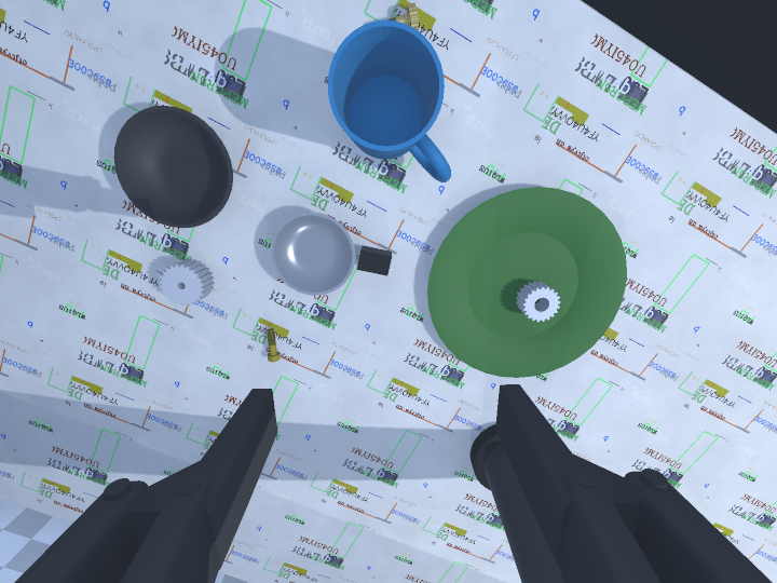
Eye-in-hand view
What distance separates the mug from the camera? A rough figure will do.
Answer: It's roughly 31cm from the lens.
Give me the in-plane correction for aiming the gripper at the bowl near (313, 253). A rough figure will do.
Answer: Adjust 7cm left and 0cm up.
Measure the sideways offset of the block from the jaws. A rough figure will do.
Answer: I'd say 1cm left.
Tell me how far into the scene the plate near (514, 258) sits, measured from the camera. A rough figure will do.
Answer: Around 36cm.
